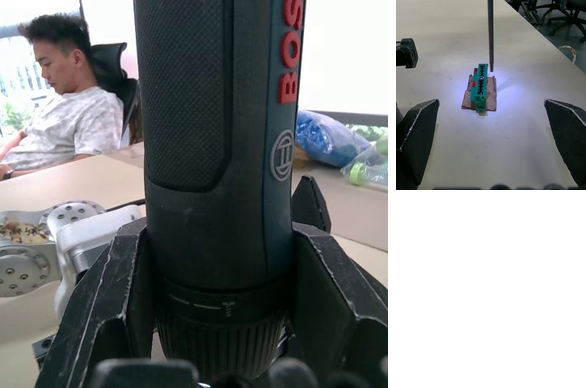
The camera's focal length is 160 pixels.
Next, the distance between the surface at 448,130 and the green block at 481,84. 1.8 inches
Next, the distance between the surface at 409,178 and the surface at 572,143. 2.9 inches
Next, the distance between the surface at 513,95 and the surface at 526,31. 5.7 inches
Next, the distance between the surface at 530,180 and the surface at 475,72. 3.9 inches
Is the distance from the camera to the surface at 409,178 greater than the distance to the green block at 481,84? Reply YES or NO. NO
